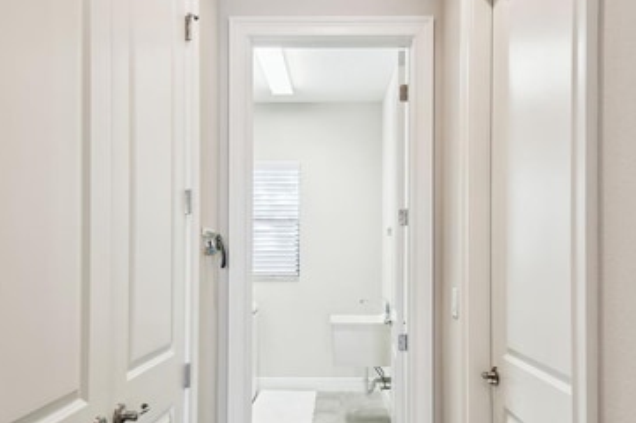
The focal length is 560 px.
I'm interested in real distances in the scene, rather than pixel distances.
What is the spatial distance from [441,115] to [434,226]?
0.47 meters

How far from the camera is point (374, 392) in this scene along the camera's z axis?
4.93 metres

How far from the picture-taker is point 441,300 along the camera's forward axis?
235cm

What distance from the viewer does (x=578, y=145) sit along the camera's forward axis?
1147mm

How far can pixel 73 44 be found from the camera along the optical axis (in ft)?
3.72

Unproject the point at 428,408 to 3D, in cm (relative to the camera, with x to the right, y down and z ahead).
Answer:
(47, 84, 230)

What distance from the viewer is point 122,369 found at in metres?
1.33

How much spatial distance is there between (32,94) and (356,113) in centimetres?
456

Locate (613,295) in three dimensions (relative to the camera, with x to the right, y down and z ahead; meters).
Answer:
(0.55, 0.16, 1.02)

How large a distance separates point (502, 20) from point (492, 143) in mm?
397

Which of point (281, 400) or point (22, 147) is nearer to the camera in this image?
point (22, 147)

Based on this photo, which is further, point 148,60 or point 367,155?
point 367,155

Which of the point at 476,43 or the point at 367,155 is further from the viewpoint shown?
the point at 367,155

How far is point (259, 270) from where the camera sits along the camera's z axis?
5291 millimetres

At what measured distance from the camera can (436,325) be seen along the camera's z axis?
236 centimetres

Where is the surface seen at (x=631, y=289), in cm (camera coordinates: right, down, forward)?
(55, 14, 96)

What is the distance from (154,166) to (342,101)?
3932 mm

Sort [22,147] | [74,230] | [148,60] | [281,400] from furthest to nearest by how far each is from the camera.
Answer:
[281,400]
[148,60]
[74,230]
[22,147]

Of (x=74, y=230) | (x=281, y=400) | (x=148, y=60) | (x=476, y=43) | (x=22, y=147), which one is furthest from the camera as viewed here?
(x=281, y=400)

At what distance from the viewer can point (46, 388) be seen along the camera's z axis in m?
0.99

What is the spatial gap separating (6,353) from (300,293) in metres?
4.45

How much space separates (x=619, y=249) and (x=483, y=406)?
104cm

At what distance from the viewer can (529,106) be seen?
1597mm
